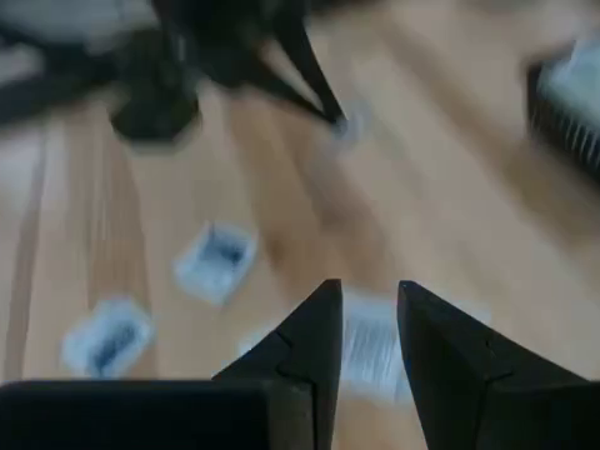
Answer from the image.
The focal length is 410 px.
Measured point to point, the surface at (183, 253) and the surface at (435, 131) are 8.7 inches apart.
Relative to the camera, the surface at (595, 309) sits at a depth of 8.7 inches.
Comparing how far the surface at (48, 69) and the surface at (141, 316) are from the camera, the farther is the surface at (48, 69).
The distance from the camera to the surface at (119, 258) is 12.7 inches.
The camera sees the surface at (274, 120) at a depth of 14.9 inches.
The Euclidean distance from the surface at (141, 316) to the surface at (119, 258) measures 2.4 inches.
